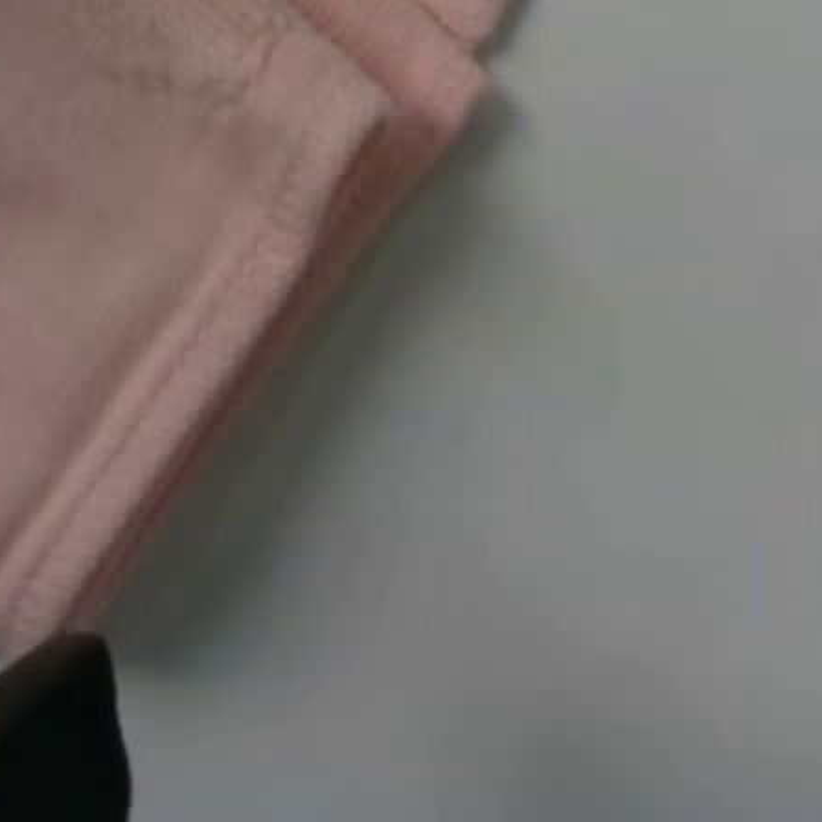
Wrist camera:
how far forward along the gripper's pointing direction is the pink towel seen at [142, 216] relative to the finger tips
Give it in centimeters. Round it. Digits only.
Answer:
6
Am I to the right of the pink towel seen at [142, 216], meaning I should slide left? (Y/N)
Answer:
Y.
